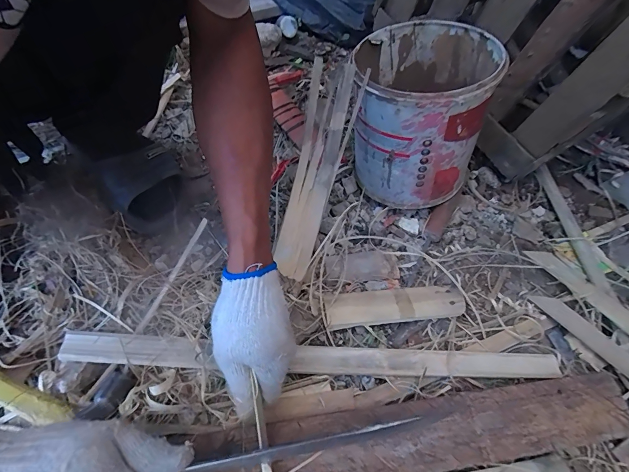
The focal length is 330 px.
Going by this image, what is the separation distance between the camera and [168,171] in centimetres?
49.5

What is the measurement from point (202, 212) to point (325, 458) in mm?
362

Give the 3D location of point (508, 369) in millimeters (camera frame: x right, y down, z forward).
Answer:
(237, 163, 408)

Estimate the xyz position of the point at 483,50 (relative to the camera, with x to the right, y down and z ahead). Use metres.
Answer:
(0.222, -0.244, 0.438)

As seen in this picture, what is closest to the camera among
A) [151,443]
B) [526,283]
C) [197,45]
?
[151,443]

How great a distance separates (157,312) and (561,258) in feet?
1.891

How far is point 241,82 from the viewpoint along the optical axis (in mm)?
299

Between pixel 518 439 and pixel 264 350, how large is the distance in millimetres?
269

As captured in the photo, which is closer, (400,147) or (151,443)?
(151,443)

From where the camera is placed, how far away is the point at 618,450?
370 millimetres

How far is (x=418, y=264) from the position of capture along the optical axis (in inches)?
19.27

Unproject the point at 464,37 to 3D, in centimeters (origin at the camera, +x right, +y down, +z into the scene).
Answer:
(20.4, -26.9, 45.2)

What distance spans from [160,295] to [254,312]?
0.151 m

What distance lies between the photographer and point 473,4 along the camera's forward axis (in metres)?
0.517

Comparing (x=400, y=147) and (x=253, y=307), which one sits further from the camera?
(x=400, y=147)

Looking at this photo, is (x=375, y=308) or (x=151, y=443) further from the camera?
(x=375, y=308)

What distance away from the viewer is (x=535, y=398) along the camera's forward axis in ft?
1.162

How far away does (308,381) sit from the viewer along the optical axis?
1.256ft

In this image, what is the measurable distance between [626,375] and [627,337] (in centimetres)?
5.5

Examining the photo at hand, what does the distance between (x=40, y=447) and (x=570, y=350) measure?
0.560 metres

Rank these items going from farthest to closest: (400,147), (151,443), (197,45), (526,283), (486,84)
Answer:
(526,283)
(400,147)
(486,84)
(197,45)
(151,443)

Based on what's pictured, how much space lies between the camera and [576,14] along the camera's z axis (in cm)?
40.9

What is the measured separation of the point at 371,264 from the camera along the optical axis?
0.476 metres
